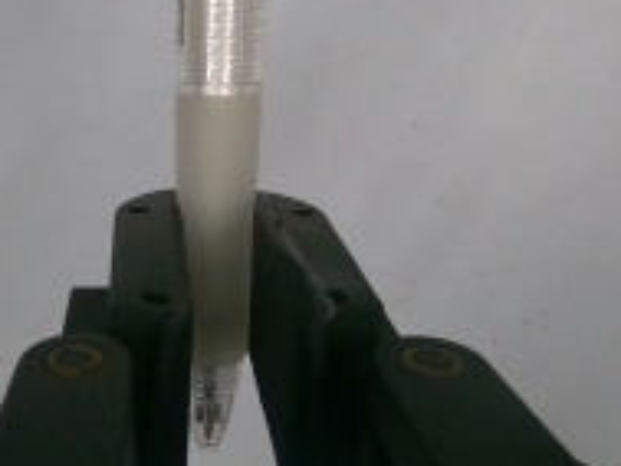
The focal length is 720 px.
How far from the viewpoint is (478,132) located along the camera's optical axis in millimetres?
209

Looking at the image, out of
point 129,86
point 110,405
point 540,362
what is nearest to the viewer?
point 110,405

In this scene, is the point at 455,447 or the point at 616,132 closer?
the point at 455,447

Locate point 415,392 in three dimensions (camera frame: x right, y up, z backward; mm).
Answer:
(10, -16, -75)

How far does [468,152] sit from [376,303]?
133 millimetres

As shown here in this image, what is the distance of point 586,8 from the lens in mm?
209

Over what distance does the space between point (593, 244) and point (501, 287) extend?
27 mm

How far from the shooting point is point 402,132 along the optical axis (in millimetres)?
207

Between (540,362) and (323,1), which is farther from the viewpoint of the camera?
(540,362)

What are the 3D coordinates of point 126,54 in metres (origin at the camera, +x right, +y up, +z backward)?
(-0.052, 0.050, -0.195)

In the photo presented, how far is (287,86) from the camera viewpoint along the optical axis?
0.661ft

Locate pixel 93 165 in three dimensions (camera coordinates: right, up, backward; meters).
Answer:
(-0.062, 0.019, -0.198)

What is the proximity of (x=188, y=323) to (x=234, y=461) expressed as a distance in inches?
5.66

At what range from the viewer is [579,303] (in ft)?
0.72

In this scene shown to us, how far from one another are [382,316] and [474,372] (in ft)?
0.04

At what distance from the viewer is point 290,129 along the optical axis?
0.20m

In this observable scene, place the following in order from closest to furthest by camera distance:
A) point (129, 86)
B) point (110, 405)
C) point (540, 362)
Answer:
point (110, 405)
point (129, 86)
point (540, 362)

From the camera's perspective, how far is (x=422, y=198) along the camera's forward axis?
8.26 inches

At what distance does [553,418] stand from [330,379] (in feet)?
0.52

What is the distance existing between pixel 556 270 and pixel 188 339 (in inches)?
6.24

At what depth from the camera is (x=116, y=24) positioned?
0.635 ft

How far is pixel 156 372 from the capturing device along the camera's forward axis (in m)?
0.08

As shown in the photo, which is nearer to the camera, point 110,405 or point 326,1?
point 110,405
